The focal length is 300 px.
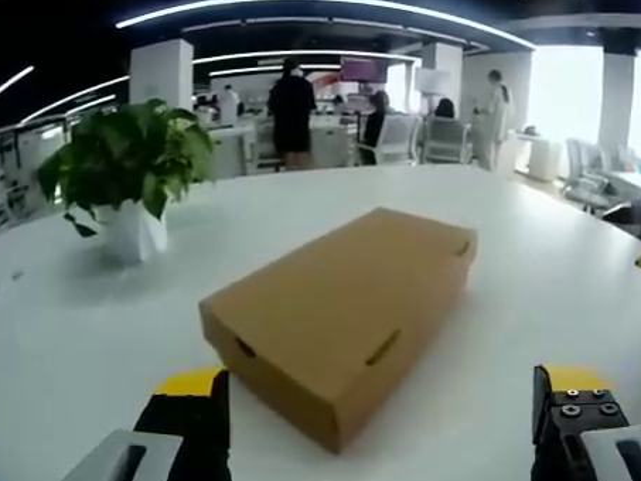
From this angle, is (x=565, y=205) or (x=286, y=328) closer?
(x=286, y=328)

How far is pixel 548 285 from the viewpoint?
36.5 cm

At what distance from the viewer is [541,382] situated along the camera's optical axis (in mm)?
76

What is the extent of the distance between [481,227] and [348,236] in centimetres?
38.4

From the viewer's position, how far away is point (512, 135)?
336.7cm

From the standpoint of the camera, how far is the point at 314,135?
2.897 m

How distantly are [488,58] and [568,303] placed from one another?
21.285 feet

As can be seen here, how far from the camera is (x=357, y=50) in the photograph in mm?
5549

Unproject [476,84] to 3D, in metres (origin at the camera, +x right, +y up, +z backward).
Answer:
(3.053, 3.287, -4.946)

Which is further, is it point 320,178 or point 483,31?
point 483,31

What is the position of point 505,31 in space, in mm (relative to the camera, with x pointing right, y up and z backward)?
(2926, 3641, -3433)

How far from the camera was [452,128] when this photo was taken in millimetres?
2823

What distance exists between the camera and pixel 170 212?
2.480 feet

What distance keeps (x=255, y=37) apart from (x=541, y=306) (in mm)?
6334

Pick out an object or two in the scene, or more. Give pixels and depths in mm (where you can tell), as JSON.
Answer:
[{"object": "white pot", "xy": [136, 235], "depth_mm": 486}, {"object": "plain brown cardboard shoe box", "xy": [340, 316], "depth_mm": 227}, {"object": "white table", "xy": [44, 354]}]

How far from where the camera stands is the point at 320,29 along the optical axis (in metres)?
4.734

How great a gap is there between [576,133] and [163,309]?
5.312 m

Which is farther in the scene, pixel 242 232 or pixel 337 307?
pixel 242 232
